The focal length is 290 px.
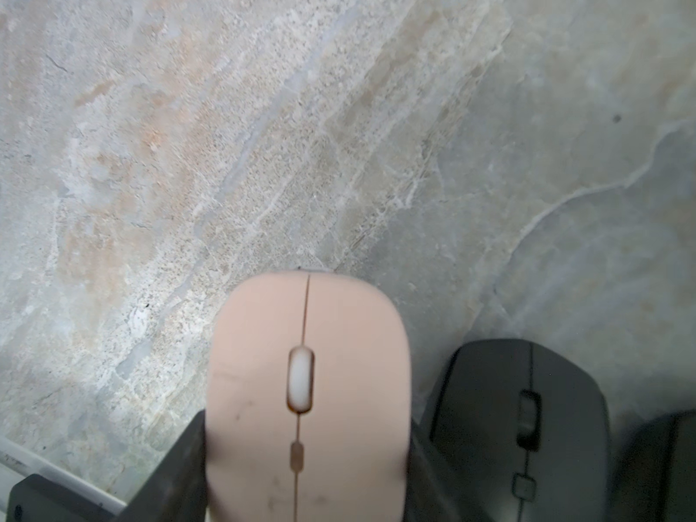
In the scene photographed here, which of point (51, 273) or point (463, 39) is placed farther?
point (51, 273)

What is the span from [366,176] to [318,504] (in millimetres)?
115

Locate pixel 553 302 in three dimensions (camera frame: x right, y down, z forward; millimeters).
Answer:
(82, 16, 130)

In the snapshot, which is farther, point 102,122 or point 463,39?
point 102,122

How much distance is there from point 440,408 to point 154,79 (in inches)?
8.10

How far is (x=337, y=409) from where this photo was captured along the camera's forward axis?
72 millimetres

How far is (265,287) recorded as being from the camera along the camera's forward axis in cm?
7.4

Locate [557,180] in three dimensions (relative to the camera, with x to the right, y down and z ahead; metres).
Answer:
(0.083, -0.030, 0.129)

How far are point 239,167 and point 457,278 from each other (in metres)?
0.116

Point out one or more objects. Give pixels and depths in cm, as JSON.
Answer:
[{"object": "table", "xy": [183, 158], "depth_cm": 14.9}, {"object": "pink mouse", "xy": [309, 362], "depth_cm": 7.2}]

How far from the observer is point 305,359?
72 millimetres

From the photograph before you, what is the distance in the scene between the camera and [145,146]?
152 mm

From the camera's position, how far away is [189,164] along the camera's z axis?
0.149 metres

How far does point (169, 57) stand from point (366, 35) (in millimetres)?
107

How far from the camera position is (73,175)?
0.158 metres

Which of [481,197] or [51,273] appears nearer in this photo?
[481,197]

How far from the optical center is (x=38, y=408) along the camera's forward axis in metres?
0.163

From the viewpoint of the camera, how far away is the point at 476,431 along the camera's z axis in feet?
0.356
